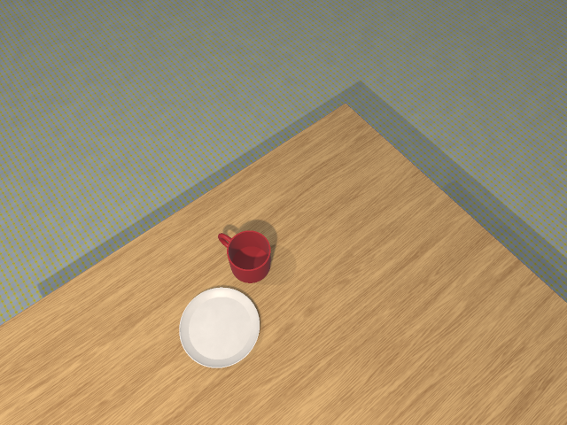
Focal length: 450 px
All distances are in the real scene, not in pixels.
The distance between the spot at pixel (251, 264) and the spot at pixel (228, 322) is 5 inches.
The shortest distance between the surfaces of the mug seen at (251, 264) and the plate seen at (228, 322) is 1 inch.
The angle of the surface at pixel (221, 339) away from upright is 90°.
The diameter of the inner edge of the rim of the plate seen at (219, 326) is 6 inches.
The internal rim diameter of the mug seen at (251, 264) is 3 inches.
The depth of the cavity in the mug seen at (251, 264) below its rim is 3 inches.
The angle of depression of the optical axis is 62°.
